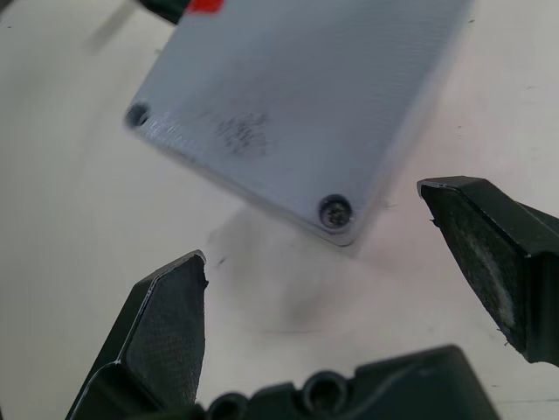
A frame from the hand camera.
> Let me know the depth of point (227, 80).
around 88 mm
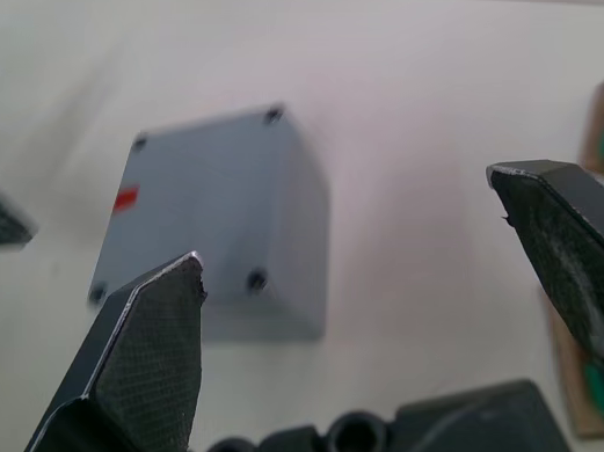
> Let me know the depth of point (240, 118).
around 160 mm
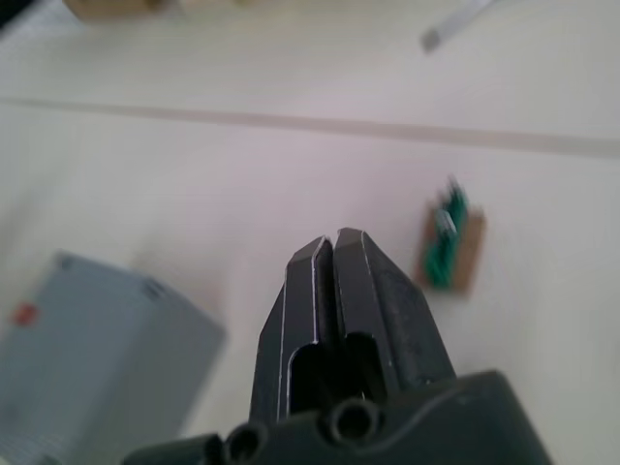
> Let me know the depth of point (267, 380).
around 63 mm
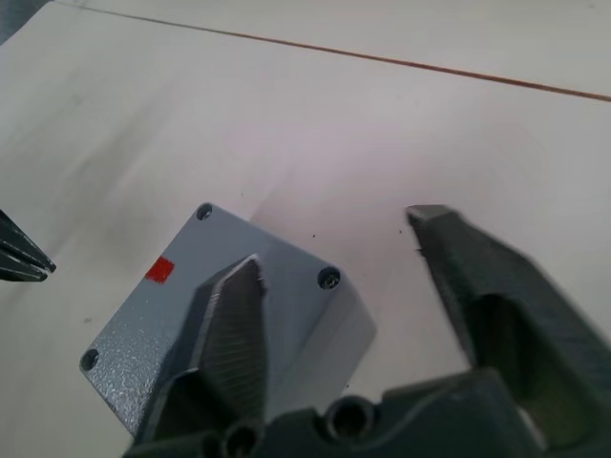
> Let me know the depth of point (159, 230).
around 230 mm
